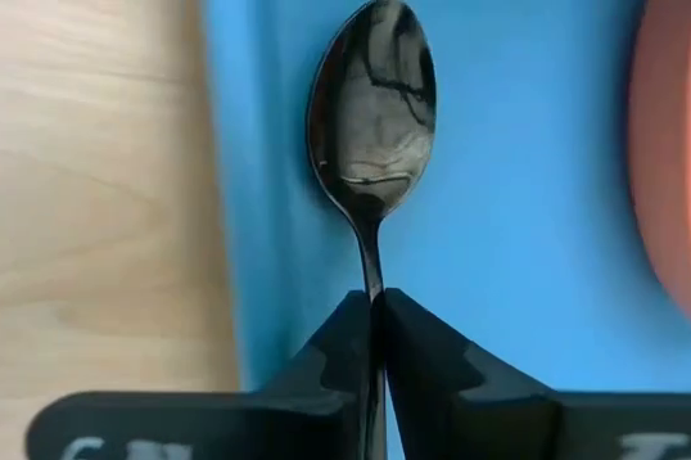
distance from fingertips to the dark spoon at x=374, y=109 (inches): 2
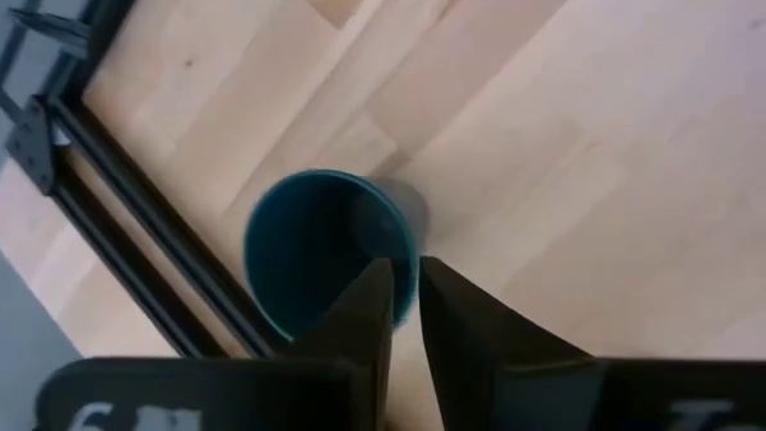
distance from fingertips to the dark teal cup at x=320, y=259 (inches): 5
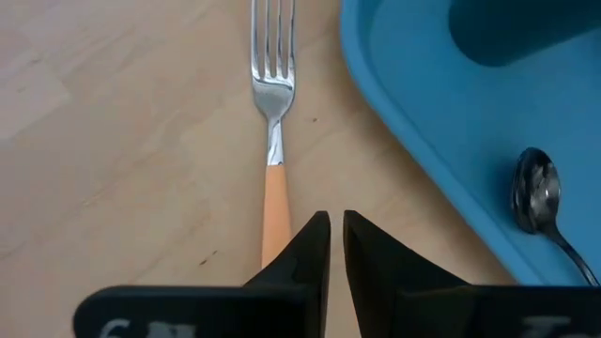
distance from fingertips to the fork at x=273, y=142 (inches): 3
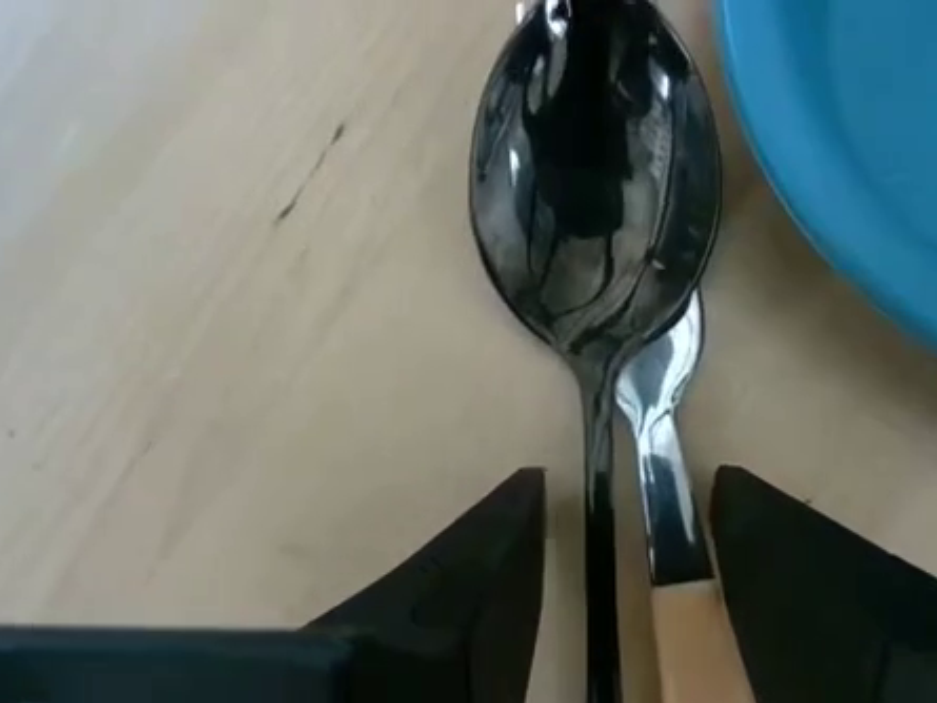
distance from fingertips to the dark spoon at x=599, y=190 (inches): 2
